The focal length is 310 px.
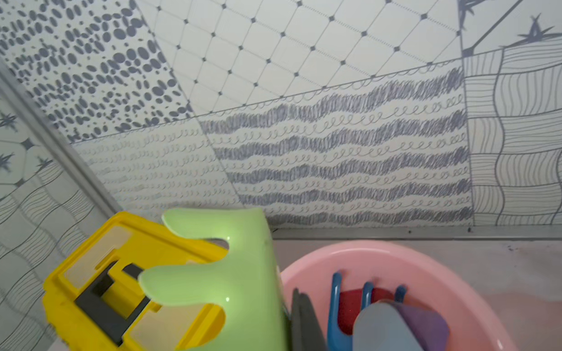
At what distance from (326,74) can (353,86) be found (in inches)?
1.54

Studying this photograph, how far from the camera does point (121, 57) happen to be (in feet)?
1.633

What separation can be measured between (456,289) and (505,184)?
0.894 feet

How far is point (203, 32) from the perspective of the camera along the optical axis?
42.3 cm

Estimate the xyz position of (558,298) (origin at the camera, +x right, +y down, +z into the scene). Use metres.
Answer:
(0.332, 0.135, 0.380)

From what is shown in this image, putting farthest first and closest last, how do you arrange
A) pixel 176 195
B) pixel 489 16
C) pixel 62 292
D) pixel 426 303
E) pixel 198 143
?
pixel 176 195 > pixel 198 143 > pixel 62 292 > pixel 489 16 > pixel 426 303

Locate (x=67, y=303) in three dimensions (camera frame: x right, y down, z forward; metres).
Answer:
(-0.275, 0.151, 0.416)

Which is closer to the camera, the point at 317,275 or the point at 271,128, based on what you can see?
the point at 317,275

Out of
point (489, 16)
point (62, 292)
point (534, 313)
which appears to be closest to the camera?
point (489, 16)

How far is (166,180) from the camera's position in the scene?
0.670 m

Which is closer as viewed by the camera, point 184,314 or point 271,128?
point 184,314

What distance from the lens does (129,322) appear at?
14.13 inches

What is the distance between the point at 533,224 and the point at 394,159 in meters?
0.226

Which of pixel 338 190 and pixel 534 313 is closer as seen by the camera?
pixel 534 313

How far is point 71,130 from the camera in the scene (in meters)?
0.662

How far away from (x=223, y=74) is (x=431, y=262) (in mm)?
357

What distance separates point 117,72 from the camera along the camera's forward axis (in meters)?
0.522

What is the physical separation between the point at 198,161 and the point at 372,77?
14.32 inches

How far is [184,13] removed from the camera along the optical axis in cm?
41.5

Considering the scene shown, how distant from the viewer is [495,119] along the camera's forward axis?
0.381 meters

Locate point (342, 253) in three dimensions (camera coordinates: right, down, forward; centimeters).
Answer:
(6.1, 7.1, 31.5)

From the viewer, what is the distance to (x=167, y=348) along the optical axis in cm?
31.7

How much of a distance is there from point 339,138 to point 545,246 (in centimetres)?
30.8
